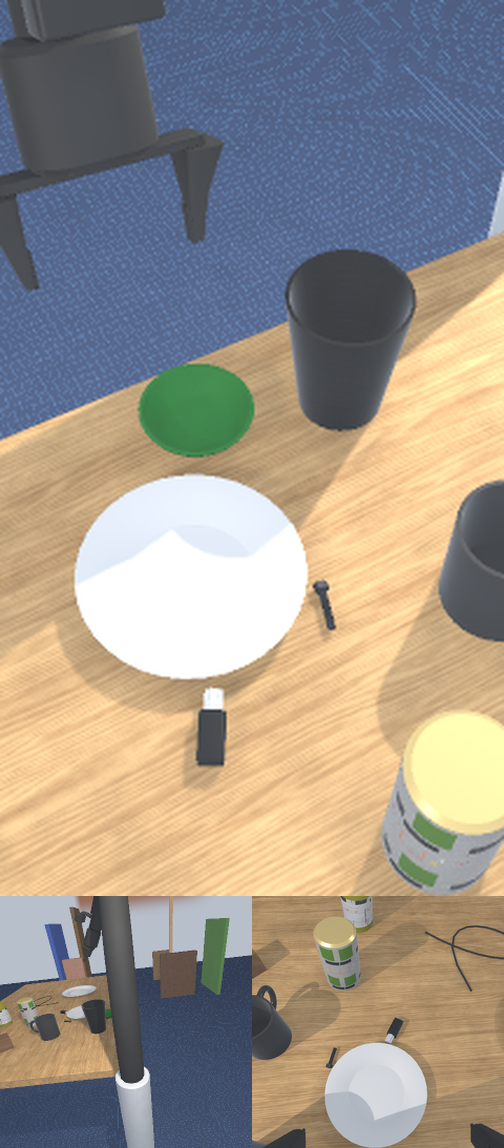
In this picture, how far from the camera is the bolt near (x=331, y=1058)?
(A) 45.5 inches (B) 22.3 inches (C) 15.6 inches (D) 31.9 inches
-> (C) 15.6 inches
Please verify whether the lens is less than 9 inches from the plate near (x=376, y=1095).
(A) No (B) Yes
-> (A) No
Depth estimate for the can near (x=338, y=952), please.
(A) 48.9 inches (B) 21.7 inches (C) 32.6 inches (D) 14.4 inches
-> (D) 14.4 inches
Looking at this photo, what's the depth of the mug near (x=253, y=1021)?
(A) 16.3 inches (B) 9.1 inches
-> (A) 16.3 inches
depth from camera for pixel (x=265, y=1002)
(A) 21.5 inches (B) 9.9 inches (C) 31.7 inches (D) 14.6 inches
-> (D) 14.6 inches
